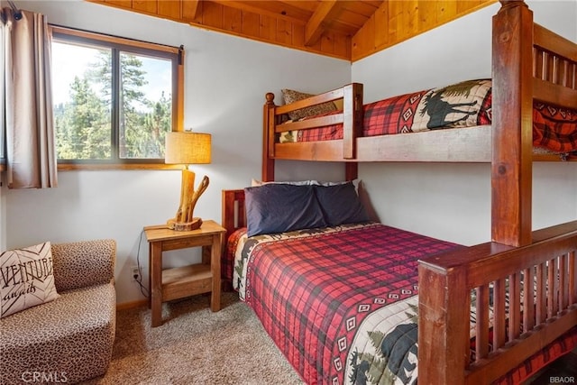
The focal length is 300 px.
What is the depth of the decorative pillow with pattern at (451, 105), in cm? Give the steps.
Endpoints: (411, 130), (490, 81)
Real size ≈ 39.9 cm
Size in pixels = √((490 - 411)² + (130 - 81)²) = 93 px
Distance from the camera = focal length · real size / size in pixels = 300 · 39.9 / 93 = 128.7 cm
